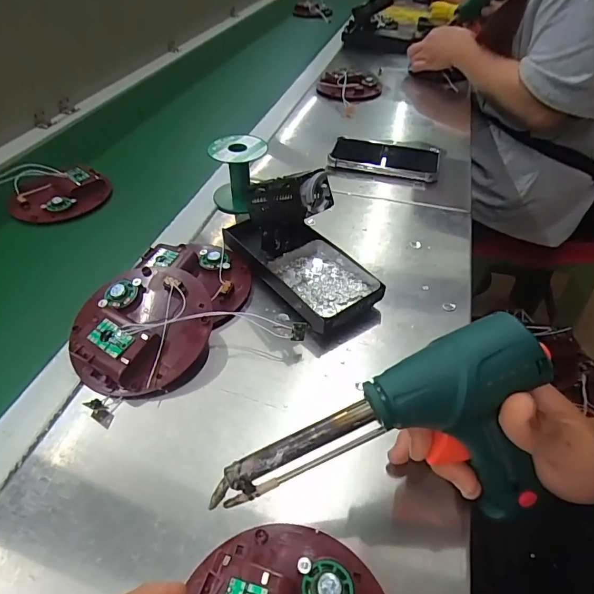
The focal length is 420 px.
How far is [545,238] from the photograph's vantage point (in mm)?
899

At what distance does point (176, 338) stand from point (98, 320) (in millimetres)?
66

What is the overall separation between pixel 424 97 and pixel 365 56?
29.1cm

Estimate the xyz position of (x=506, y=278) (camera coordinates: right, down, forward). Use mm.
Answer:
(684, -60, 1387)

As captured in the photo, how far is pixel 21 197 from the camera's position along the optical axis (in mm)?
505

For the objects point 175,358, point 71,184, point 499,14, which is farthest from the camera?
point 499,14

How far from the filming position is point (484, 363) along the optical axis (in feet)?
0.671

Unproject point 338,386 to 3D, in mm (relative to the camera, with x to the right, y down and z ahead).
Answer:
(33, 72, 334)

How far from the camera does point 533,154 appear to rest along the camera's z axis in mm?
814

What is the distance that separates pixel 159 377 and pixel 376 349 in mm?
181

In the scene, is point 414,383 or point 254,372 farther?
point 254,372

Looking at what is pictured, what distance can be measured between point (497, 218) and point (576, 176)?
0.152m

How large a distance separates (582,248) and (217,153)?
84.0 cm

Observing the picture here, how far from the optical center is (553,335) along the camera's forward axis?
709 millimetres

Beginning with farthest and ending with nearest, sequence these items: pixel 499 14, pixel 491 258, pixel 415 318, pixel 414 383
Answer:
pixel 491 258
pixel 499 14
pixel 415 318
pixel 414 383

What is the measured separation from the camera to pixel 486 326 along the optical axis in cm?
22.0

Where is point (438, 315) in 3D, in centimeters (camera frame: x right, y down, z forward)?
(13.0, 1.8, 39.0)

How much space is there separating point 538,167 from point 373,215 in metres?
0.506

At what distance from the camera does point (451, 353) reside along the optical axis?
0.213 meters

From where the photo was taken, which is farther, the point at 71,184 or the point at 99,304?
the point at 71,184

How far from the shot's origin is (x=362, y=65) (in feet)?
3.578

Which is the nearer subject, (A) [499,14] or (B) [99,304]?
(B) [99,304]

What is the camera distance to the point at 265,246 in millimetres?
442
